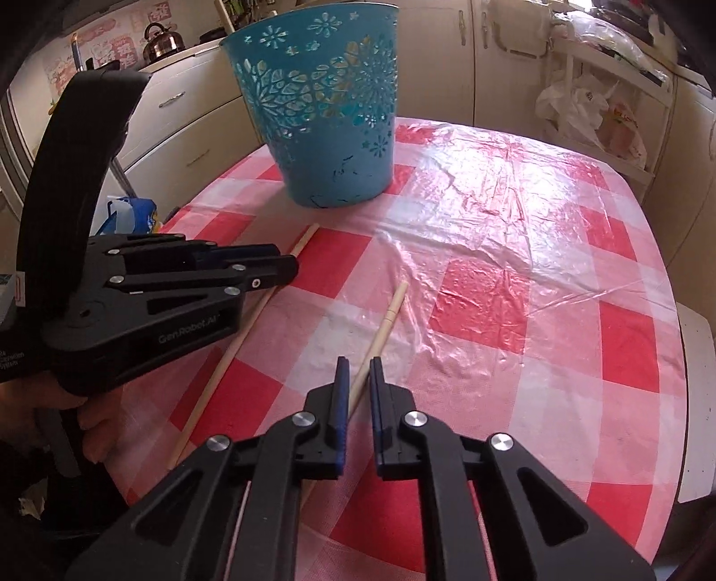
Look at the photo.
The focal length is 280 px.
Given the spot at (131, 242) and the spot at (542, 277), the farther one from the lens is the spot at (542, 277).
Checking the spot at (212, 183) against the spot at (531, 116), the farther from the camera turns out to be the spot at (531, 116).
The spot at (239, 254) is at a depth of 16cm.
